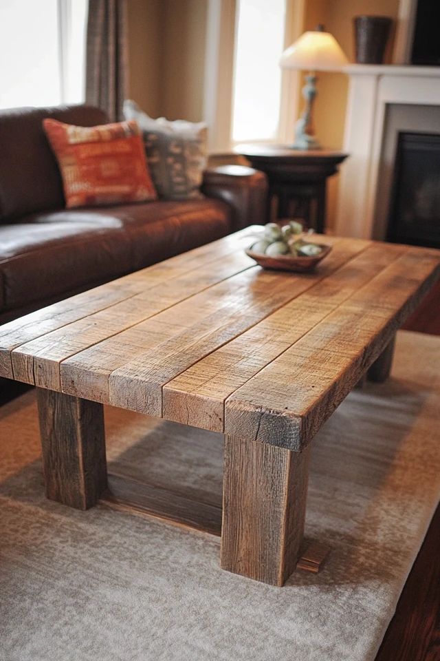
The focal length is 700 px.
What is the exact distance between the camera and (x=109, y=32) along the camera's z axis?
3934 millimetres

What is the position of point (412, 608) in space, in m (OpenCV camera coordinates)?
(0.44, 0.63, 1.60)

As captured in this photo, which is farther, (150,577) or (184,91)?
(184,91)

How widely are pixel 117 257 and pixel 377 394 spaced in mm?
1183

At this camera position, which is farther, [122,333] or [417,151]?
[417,151]

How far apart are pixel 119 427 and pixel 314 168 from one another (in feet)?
8.41

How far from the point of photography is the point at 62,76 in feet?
13.0

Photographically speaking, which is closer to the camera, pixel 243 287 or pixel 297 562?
pixel 297 562

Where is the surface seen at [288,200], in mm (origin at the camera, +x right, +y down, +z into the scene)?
(427, -813, 4398)

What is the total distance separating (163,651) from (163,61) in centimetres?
416

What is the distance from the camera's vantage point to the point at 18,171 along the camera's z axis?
3.14 m

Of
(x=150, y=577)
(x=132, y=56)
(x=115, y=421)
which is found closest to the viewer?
(x=150, y=577)

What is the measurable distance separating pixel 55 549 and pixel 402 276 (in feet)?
4.59

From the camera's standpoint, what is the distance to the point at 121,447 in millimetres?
2205

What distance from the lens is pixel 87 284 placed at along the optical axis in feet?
9.26

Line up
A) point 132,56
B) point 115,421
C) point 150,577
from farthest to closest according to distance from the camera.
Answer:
point 132,56
point 115,421
point 150,577

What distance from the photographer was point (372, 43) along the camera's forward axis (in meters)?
4.75

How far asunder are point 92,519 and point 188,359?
0.54m

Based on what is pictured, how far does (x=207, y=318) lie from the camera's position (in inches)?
73.3

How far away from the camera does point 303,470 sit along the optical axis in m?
1.59

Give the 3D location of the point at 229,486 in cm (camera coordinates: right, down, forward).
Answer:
(2, 34, 156)

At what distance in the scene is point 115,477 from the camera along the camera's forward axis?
6.42 ft

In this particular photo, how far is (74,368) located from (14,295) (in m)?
1.01
